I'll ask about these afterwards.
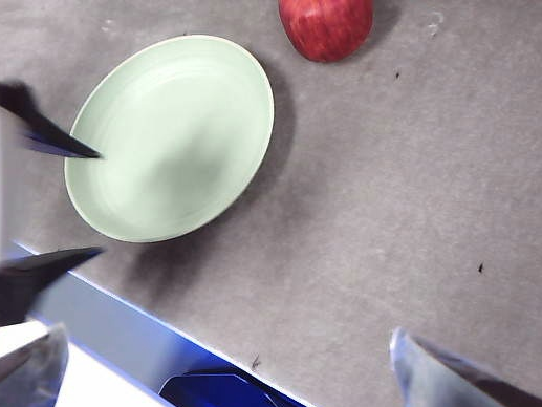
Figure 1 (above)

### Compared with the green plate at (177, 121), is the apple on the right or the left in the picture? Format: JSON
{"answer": "right"}

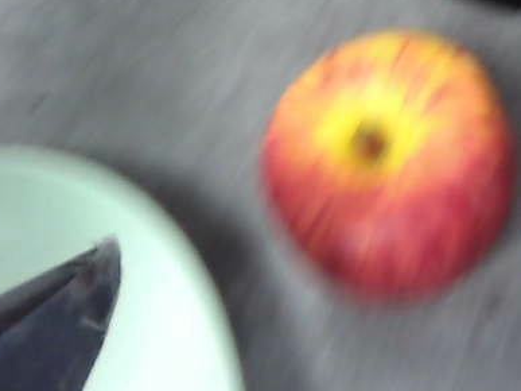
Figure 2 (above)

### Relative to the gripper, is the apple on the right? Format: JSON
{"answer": true}

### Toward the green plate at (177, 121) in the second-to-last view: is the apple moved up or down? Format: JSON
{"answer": "down"}

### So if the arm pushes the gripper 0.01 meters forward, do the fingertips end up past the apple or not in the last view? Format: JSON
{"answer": false}

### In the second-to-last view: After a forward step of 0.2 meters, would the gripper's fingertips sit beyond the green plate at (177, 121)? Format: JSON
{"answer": false}

